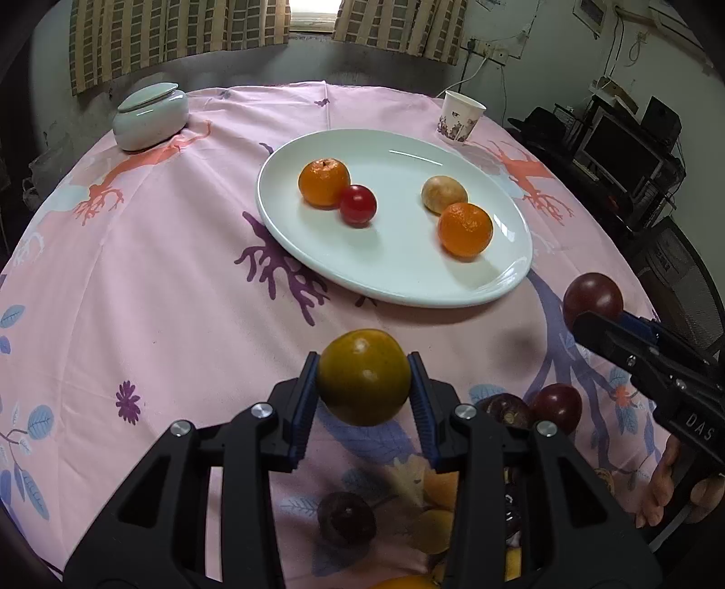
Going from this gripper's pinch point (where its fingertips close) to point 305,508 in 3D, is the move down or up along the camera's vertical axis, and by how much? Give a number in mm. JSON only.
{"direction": "down", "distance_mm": 78}

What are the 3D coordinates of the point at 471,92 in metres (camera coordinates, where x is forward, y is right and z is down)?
(0.942, 0.483, -0.865)

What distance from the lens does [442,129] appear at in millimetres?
393

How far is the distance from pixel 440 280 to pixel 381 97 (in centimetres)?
48.8

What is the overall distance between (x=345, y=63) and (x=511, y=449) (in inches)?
46.02

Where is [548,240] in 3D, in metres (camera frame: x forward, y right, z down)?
(0.278, 0.225, -0.057)

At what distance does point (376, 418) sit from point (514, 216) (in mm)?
249

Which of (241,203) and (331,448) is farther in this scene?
(241,203)

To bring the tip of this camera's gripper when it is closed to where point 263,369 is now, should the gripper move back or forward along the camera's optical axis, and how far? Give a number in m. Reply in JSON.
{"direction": "forward", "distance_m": 0.021}

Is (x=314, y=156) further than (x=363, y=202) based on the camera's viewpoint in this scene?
Yes

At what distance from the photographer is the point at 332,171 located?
21.6 cm

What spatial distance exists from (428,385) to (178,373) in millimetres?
143

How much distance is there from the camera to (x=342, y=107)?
422mm

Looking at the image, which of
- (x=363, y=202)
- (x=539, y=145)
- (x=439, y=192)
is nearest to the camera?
(x=363, y=202)

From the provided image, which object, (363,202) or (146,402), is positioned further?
(363,202)

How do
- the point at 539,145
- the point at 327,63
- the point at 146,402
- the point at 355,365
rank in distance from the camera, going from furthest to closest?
the point at 539,145
the point at 327,63
the point at 146,402
the point at 355,365

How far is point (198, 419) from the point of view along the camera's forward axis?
12.4 cm

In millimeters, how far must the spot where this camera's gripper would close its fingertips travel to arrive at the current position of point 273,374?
58

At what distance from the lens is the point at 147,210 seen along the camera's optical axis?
0.21 m

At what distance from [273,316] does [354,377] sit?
0.313 ft

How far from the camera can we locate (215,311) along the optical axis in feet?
0.55

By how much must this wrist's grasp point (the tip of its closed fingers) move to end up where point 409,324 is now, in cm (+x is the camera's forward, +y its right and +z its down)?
(5.4, 3.2, -1.0)

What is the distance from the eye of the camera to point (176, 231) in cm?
20.2

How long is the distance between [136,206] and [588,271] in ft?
1.71

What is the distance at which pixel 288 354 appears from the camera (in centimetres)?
15.9

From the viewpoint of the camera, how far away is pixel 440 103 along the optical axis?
20.92 inches

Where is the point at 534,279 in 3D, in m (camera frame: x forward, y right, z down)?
(0.234, 0.166, -0.008)
